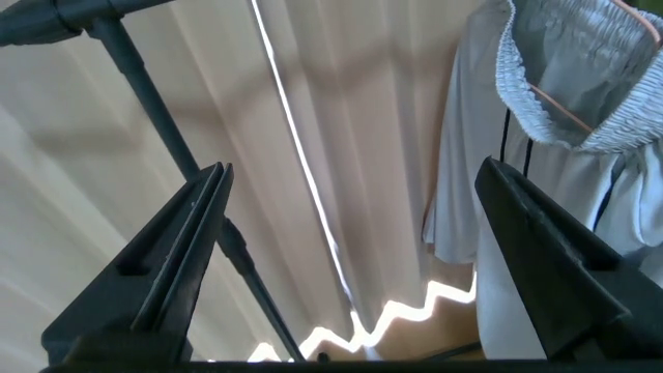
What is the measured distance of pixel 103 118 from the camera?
1.802 feet

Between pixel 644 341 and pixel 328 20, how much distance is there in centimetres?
57.7

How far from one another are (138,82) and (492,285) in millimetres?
654

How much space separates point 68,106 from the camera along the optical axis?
511mm

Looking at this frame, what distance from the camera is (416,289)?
107.2 centimetres

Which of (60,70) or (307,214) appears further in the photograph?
(307,214)

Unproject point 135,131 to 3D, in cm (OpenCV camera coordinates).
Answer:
(-34.5, -9.5, 58.0)

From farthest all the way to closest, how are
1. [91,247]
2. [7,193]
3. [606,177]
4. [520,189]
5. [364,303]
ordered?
1. [364,303]
2. [91,247]
3. [7,193]
4. [606,177]
5. [520,189]

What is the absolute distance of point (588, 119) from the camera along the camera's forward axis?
0.339m

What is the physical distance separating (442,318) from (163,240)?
3.849ft

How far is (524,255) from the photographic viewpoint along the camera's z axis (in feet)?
0.411

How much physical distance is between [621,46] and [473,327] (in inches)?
39.18

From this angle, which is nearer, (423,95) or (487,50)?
(487,50)

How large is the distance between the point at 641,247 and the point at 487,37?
29.7 cm

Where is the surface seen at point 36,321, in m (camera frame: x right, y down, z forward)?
(-0.682, 0.312, 0.759)

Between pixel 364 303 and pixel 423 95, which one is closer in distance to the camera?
pixel 423 95

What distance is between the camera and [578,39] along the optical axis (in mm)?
340

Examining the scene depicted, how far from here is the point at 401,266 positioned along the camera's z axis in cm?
100.7

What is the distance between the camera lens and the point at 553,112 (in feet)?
1.220

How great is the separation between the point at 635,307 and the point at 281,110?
551 mm

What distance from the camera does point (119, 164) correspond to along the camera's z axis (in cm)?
59.7

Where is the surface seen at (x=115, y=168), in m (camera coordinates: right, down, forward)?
(-0.390, -0.031, 0.597)

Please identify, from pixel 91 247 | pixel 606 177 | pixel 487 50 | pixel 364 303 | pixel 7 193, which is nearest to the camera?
pixel 606 177
